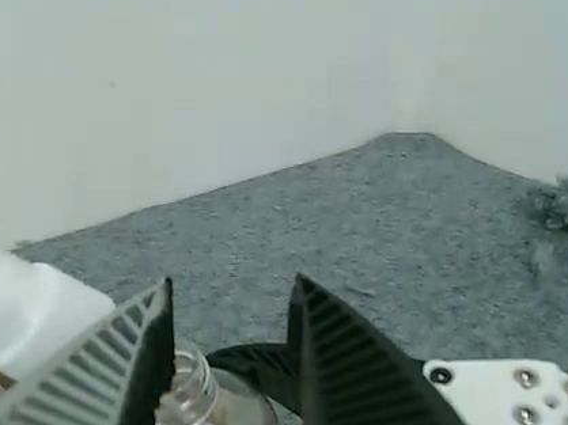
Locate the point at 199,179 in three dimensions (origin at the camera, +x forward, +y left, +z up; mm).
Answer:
(631, 88, 34)

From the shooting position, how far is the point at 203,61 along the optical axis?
1.884 ft

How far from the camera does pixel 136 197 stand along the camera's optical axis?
1.914ft

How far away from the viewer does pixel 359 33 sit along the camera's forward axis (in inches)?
27.94

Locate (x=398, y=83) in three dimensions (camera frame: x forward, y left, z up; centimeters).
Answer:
(80.3, -14.8, 16.8)

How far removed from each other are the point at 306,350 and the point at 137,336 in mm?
30

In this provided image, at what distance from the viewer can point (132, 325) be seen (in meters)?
0.110

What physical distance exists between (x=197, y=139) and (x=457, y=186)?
297 millimetres

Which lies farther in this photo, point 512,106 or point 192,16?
point 512,106

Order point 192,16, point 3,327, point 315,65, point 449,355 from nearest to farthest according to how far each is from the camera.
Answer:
1. point 3,327
2. point 449,355
3. point 192,16
4. point 315,65

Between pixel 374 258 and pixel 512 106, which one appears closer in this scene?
pixel 374 258

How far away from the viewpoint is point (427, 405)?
0.093 metres

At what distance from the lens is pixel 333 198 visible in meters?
0.649

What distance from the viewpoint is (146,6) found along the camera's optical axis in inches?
20.15

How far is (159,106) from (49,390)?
0.492 meters

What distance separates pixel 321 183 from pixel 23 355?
53.6 cm

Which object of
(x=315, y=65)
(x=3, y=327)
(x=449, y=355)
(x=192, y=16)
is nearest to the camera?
(x=3, y=327)

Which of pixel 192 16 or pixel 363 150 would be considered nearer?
pixel 192 16

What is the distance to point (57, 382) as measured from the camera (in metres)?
0.093

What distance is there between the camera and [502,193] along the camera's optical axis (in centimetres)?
68.9

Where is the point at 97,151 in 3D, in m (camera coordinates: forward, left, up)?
(0.535, 0.167, 0.054)

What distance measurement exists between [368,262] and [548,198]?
0.209m

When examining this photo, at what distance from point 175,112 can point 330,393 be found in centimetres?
50.7
